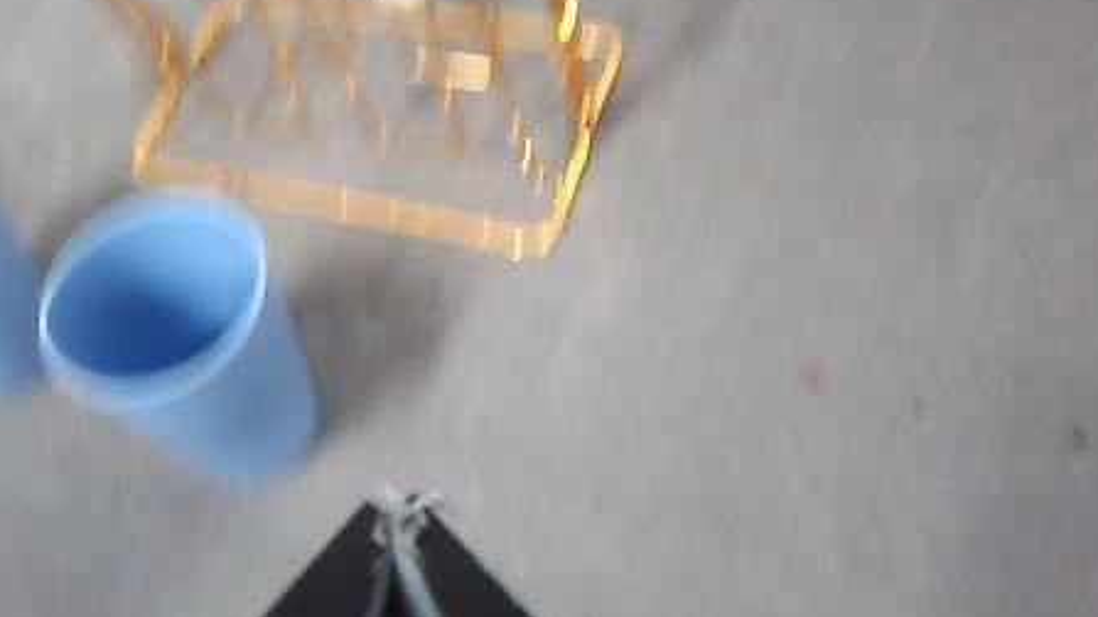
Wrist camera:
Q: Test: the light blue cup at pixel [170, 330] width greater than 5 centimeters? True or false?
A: true
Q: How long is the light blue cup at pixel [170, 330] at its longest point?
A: 11.0 centimeters
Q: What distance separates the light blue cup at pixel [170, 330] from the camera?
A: 45.1 centimeters
